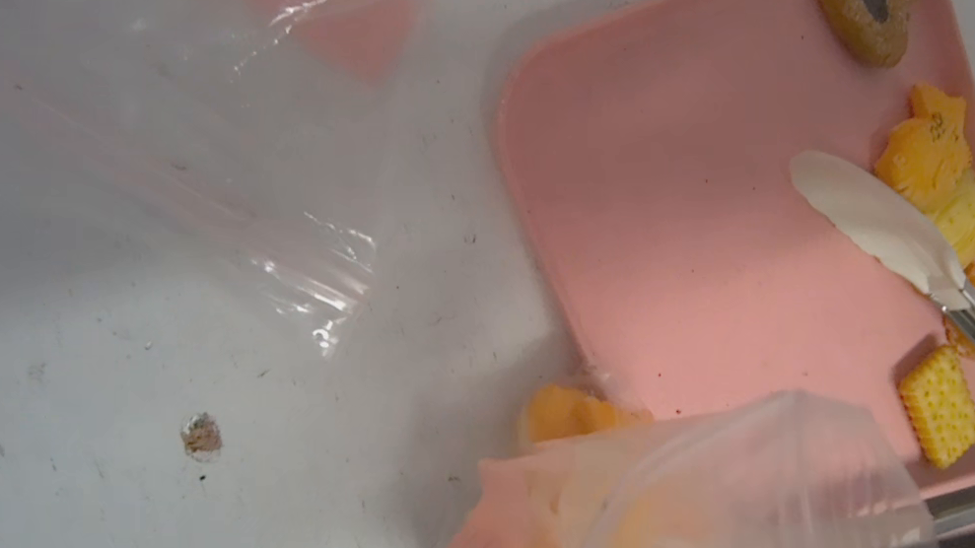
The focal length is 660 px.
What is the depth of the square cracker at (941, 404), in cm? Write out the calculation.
Physical span ≈ 4.7 cm
Edge pixels: (922, 358), (963, 455)
Apparent span = √((963 - 922)² + (455 - 358)²) = 105 px
Distance = focal length × physical span / apparent span = 660 × 4.7 / 105 = 29.5 cm
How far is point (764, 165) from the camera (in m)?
0.23
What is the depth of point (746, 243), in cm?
23.1
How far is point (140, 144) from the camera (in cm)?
14.4
